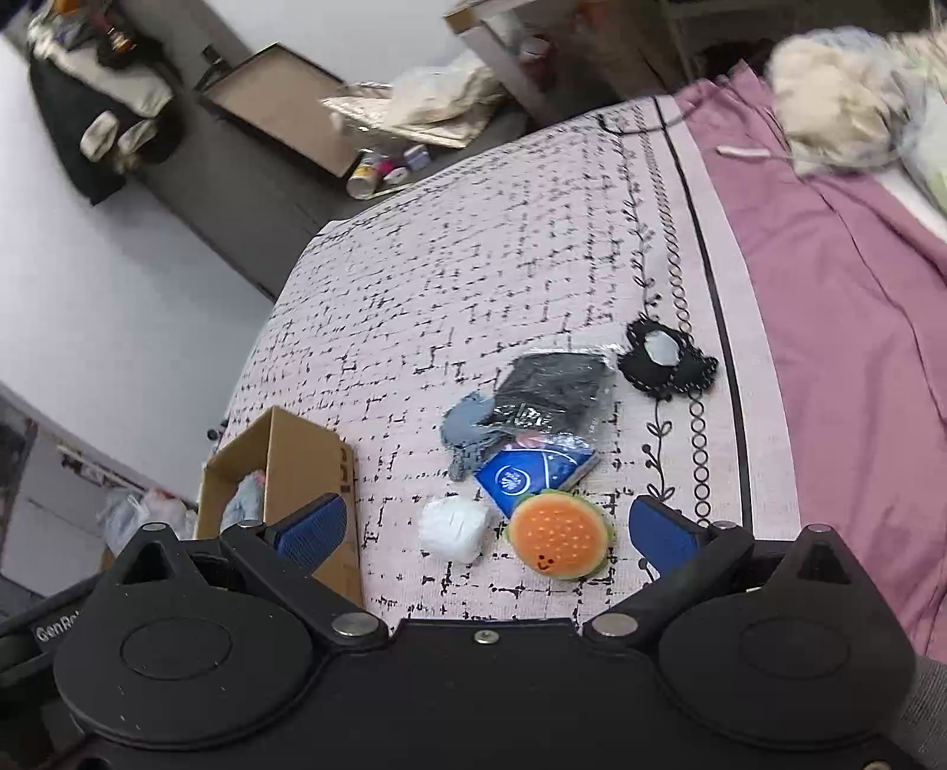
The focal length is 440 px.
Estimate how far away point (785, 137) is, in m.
0.318
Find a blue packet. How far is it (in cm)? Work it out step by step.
Location: (533, 474)
Edge pixels: (487, 494), (585, 442)
Size in pixels = sqrt((585 - 487)^2 + (494 - 442)^2) = 111 px
Real size: about 7.1 cm
Depth = focal length * real size / size in pixels = 440 * 7.1 / 111 = 28.1 cm
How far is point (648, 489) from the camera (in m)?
0.257
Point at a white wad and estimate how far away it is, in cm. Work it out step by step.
Location: (453, 529)
Edge pixels: (421, 511), (489, 541)
Size in pixels = sqrt((489 - 421)^2 + (541 - 511)^2) = 74 px
Real size: about 5.0 cm
Depth = focal length * real size / size in pixels = 440 * 5.0 / 74 = 29.7 cm
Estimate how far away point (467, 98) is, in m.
0.686
